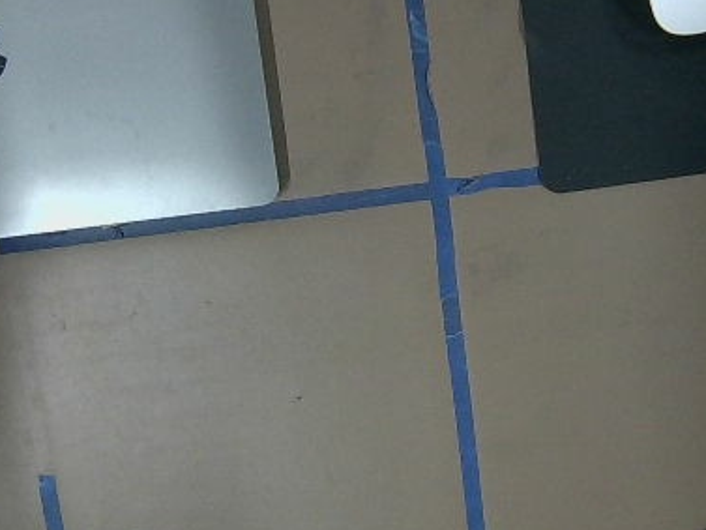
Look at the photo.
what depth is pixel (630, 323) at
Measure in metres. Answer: That's 0.499 m.
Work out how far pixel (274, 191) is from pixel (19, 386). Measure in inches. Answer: Around 7.4 in.
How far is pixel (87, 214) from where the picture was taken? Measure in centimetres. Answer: Pixel (87, 214) sits about 48.8 cm away.
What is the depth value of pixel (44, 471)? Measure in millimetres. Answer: Somewhere near 518 mm.
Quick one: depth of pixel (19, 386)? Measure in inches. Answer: Somewhere near 20.1 in.
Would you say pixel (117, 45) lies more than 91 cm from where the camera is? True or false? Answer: False.
